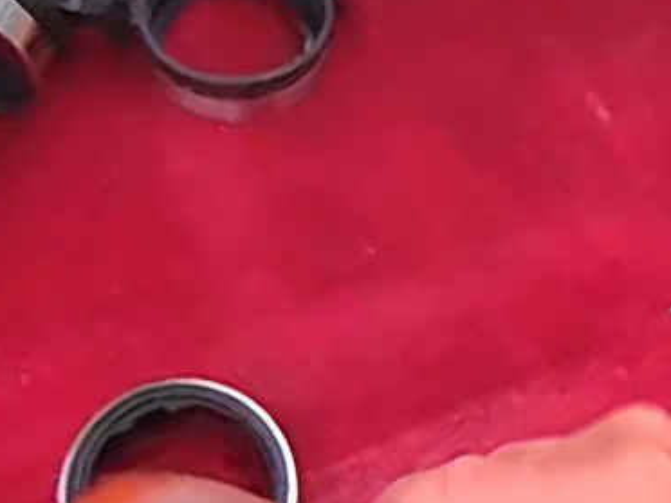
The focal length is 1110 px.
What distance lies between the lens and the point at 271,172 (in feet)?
1.352

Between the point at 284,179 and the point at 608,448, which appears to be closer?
the point at 608,448

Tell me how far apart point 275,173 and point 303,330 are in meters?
0.063

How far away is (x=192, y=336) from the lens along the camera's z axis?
1.236ft

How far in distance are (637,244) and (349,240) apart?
10.3 centimetres

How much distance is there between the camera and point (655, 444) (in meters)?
0.266

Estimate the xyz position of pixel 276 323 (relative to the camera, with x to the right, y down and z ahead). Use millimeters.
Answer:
(-20, 25, 384)

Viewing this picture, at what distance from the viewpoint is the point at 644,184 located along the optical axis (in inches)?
16.21

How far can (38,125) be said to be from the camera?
1.361ft

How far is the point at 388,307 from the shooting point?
390 mm

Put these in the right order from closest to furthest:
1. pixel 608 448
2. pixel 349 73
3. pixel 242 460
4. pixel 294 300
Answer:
pixel 608 448
pixel 242 460
pixel 294 300
pixel 349 73

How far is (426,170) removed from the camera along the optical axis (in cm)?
41.1

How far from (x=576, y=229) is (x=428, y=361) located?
0.242 feet

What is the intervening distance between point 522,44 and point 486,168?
0.061 m

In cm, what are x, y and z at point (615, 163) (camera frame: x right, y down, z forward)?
(10.4, -3.3, 41.5)

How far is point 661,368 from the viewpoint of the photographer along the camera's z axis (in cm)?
37.7

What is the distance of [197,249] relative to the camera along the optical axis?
1.293ft

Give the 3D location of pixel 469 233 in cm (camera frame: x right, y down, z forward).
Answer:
(4.8, -0.6, 40.0)

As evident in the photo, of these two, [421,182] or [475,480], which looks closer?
[475,480]

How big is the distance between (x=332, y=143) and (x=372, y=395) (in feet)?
0.328

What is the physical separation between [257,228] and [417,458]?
102mm

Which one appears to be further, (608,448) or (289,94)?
(289,94)

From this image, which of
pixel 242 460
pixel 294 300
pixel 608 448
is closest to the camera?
pixel 608 448
